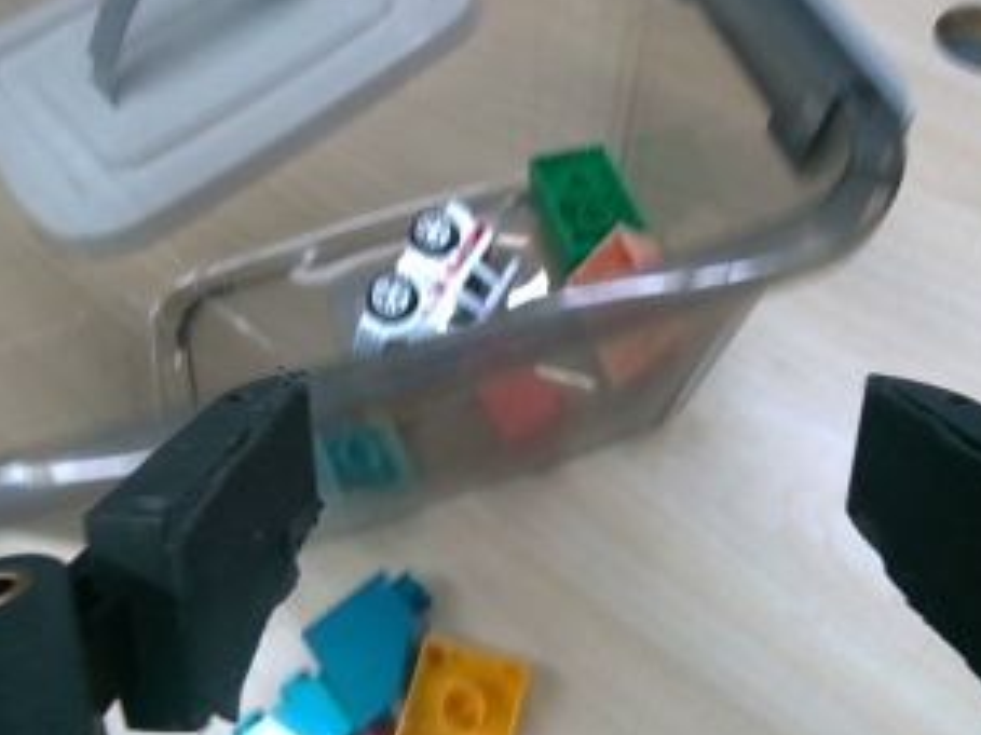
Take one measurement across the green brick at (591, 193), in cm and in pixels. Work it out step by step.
True span ≈ 3.4 cm
Opposite edges: (542, 220), (620, 179)
Apparent span = √((620 − 542)² + (220 − 179)²) = 88 px
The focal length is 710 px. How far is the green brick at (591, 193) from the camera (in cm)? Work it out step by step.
Distance from the camera = focal length × true span ÷ apparent span = 710 × 3.4 ÷ 88 = 27.4 cm
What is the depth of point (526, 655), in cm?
22.3
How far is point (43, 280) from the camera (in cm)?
29.8
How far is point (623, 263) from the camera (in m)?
0.25
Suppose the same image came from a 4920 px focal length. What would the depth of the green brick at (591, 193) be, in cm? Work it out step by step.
Distance from the camera = focal length × true span ÷ apparent span = 4920 × 3.4 ÷ 88 = 190.1 cm
